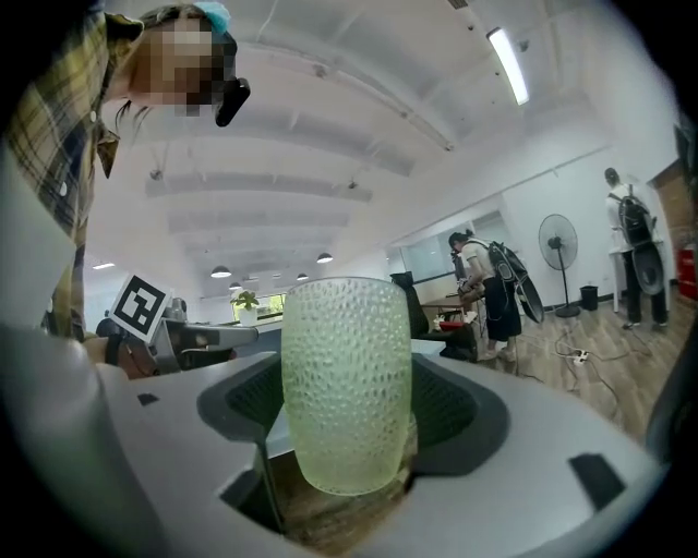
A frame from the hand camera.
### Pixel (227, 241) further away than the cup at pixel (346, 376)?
yep

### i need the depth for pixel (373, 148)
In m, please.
about 2.67 metres

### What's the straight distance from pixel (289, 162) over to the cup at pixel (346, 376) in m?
about 3.68 metres

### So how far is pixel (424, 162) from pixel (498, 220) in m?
about 2.00 metres

